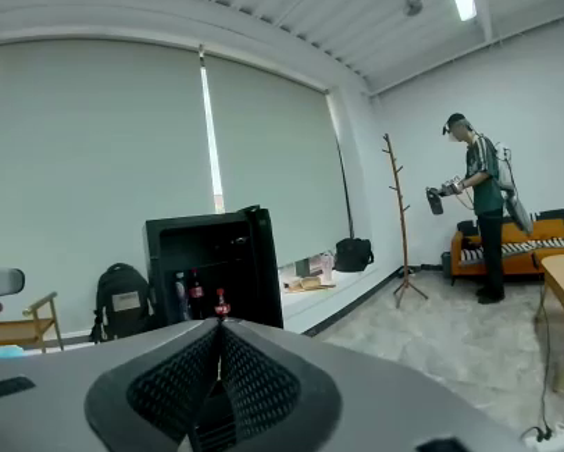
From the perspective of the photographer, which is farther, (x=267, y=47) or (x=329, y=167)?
(x=329, y=167)

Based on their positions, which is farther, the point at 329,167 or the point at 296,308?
the point at 329,167

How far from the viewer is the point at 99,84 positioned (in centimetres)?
84.7

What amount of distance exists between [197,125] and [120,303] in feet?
4.211

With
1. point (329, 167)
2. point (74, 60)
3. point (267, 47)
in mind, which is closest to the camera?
point (74, 60)

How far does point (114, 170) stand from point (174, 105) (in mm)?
652

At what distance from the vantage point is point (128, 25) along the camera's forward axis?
0.855m

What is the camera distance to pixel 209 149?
139.2 cm

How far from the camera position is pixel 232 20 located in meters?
1.303

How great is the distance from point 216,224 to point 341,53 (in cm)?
280.3

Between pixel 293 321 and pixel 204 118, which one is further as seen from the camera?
pixel 293 321

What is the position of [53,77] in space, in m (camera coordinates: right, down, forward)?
(-1.387, -0.973, 0.623)

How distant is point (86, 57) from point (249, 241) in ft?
5.497

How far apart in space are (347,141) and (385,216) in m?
1.078

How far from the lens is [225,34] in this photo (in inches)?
52.97

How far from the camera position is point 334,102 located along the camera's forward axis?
250.6cm

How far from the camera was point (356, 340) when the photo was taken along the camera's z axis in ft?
5.235

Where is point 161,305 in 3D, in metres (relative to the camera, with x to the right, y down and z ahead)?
(-0.334, 0.239, 0.520)

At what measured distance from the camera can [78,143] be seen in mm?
795

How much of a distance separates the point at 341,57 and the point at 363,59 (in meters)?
0.344

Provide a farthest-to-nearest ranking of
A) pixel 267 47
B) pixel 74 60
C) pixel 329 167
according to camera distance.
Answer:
pixel 329 167, pixel 267 47, pixel 74 60

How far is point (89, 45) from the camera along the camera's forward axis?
75.3cm

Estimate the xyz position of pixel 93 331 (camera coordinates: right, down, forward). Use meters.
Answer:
(-1.010, 0.638, 0.807)
